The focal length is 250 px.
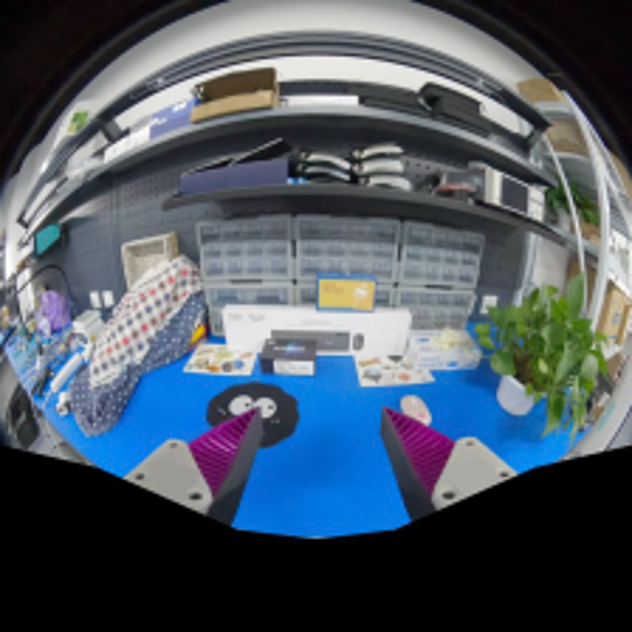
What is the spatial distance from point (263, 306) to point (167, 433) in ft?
1.41

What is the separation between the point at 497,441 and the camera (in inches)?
14.87

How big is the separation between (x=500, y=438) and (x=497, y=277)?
68.8cm

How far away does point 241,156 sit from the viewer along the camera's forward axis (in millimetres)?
488

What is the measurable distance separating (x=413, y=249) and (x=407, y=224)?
74mm

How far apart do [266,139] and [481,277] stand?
936 millimetres

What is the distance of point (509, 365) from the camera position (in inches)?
16.34

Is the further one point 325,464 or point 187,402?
point 187,402

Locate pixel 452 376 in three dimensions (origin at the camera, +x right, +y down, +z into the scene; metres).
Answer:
(0.385, 0.174, 0.608)

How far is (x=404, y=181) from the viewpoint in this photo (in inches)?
19.84

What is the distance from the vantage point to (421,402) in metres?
0.51

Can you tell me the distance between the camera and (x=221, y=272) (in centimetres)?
69.1

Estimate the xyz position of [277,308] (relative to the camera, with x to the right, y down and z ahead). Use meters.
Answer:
(-0.106, -0.017, 0.675)

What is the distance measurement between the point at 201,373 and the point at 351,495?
49.7cm

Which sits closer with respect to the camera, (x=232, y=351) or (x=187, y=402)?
(x=187, y=402)

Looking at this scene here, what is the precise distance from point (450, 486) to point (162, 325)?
76.1cm

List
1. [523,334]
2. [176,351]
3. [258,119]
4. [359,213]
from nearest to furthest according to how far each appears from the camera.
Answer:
[523,334] < [258,119] < [176,351] < [359,213]

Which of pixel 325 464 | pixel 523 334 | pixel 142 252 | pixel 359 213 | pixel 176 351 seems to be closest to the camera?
pixel 325 464

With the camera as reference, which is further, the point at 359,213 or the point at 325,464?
the point at 359,213

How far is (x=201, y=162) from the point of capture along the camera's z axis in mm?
682

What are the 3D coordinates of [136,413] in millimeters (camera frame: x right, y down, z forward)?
(-445, 243, 450)

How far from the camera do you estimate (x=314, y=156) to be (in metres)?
0.51

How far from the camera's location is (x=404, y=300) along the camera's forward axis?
702 mm
